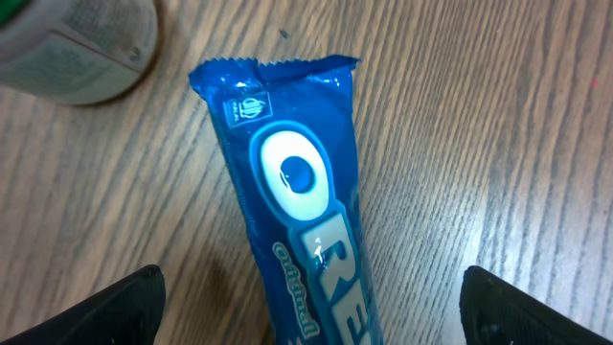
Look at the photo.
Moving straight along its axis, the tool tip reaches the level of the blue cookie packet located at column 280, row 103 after 3 centimetres.
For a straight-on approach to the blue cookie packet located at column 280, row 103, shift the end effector 1 centimetre left and 5 centimetres up.
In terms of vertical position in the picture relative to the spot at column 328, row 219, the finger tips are further down.
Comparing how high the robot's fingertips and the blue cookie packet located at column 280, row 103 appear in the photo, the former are lower.
